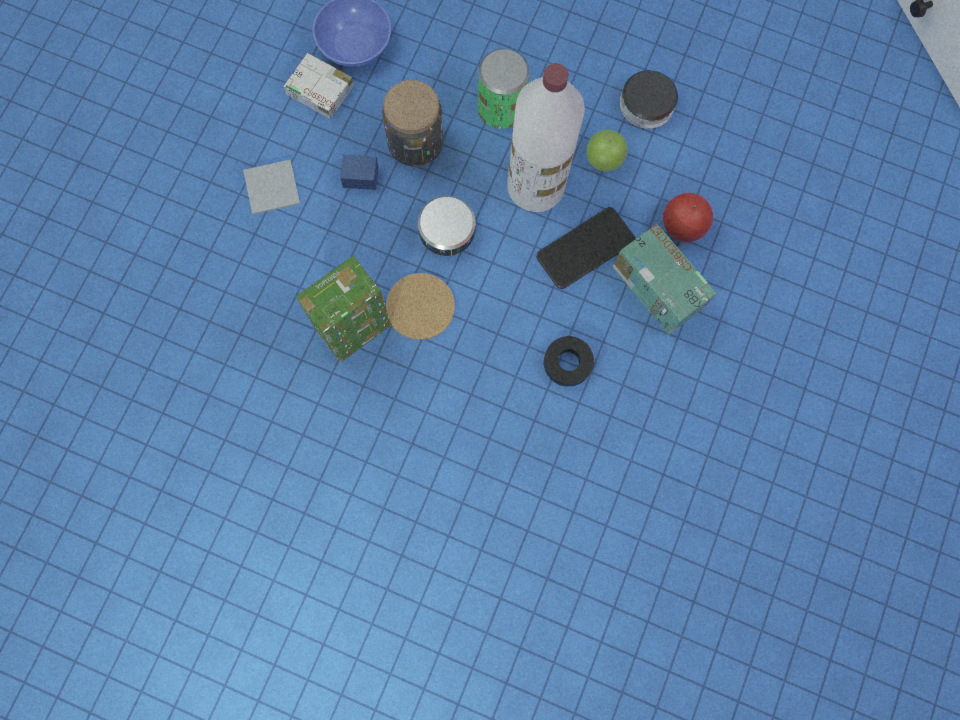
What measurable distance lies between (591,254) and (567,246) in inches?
1.48

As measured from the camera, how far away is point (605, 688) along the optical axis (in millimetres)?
1211

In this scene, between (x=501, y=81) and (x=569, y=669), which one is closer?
(x=569, y=669)

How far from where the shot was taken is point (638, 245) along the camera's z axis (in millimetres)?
1283

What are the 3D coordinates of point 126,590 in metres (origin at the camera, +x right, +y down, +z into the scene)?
(-0.480, 0.313, 1.230)

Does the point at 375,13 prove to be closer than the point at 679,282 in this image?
No

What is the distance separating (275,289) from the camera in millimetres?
1335

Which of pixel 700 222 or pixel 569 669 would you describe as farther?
pixel 700 222

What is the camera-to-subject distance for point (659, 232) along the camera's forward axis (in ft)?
4.226

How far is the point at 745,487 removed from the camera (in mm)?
1278

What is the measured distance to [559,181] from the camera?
1286 mm

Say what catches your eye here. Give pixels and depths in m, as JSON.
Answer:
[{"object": "bottle", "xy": [544, 139], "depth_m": 1.148}, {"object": "coaster", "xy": [420, 306], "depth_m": 1.329}]

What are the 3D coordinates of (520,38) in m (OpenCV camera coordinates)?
(0.064, -0.511, 1.441)

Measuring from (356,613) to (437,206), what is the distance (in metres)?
0.588

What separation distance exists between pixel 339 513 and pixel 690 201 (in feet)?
2.195

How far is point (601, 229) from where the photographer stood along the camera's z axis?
135.8 cm

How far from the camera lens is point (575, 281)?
134.4 cm

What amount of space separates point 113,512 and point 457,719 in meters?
0.549
